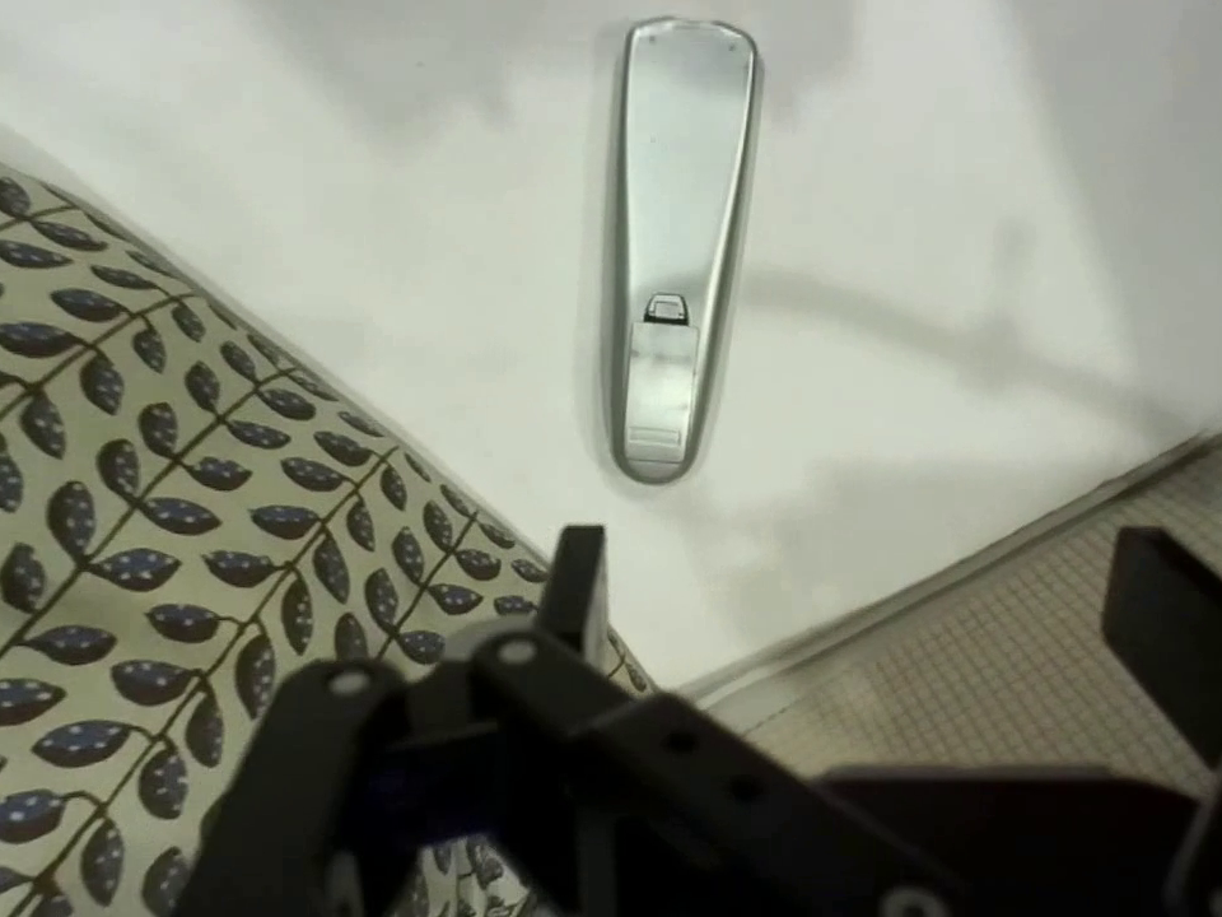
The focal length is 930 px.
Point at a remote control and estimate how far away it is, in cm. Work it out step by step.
Pixel: (681, 180)
Opposite edges: (610, 247), (735, 256)
Span in pixels = sqrt((735 - 610)**2 + (256 - 247)**2) = 125 px
Real span ~ 4.6 cm
Distance from the camera = focal length * real span / span in pixels = 930 * 4.6 / 125 = 34.2 cm
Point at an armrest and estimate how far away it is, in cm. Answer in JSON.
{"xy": [988, 662], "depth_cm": 37.6}
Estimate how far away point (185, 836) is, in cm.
25.8
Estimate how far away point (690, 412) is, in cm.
35.1
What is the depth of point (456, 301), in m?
0.352
